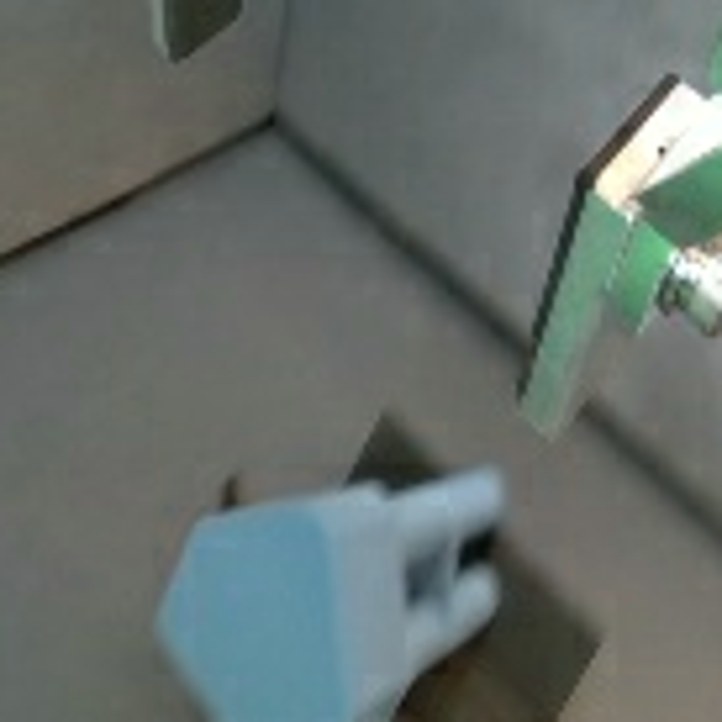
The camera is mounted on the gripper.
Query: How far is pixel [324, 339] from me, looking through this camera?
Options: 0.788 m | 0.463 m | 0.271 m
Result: 0.463 m
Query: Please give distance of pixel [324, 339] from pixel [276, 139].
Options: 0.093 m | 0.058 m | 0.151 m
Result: 0.151 m
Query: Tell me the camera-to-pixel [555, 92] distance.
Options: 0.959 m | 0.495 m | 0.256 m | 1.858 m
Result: 0.495 m
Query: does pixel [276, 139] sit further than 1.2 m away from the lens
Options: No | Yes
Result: No
